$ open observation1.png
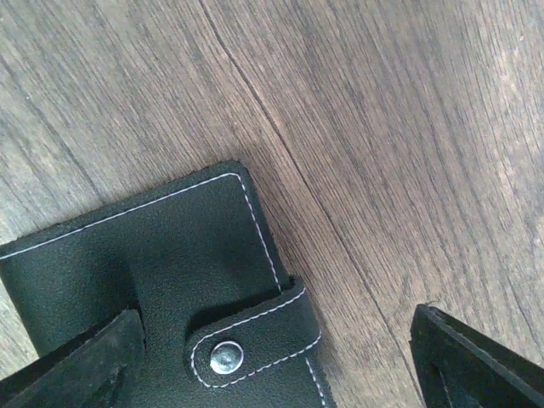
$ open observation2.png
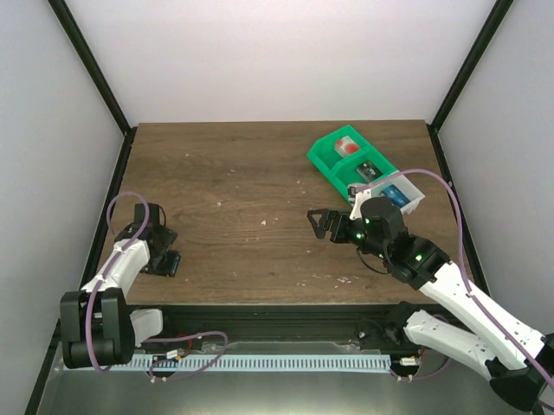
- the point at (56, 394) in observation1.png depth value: 59 mm
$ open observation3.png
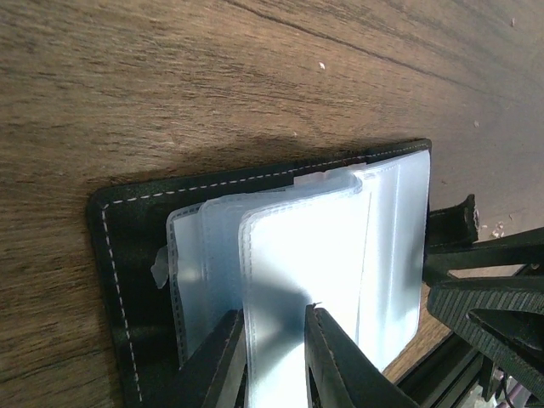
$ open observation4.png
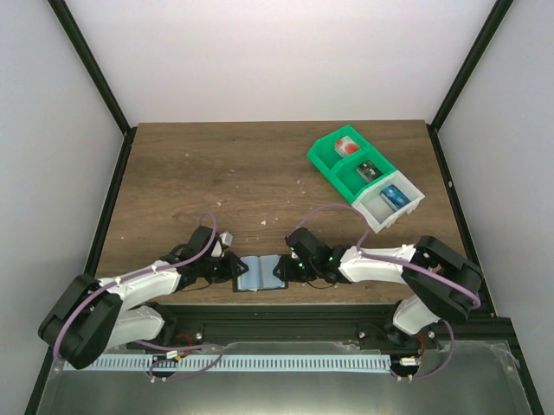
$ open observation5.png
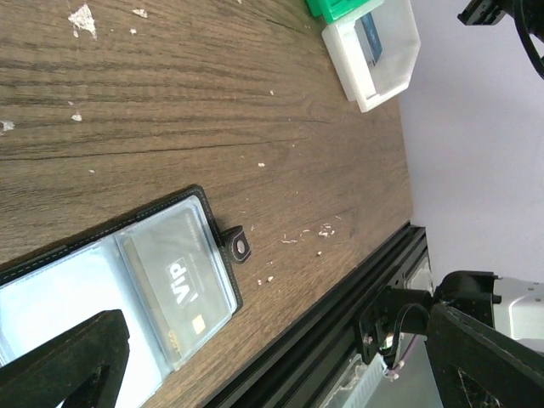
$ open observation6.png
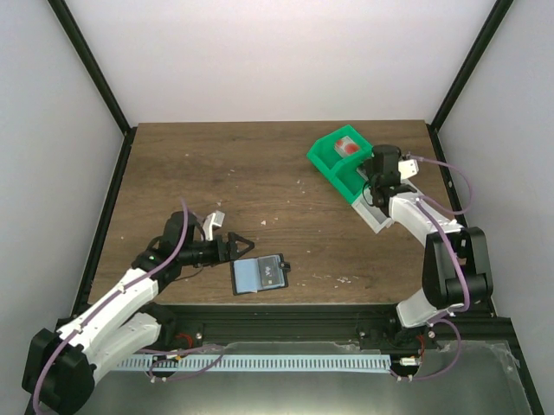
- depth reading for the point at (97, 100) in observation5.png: 193 mm
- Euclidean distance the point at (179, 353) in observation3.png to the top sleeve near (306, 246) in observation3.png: 44 mm
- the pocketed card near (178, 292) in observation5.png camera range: 213 mm
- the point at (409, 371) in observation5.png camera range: 579 mm
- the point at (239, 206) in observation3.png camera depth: 80 mm
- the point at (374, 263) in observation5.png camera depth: 507 mm
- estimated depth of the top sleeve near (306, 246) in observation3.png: 92 mm
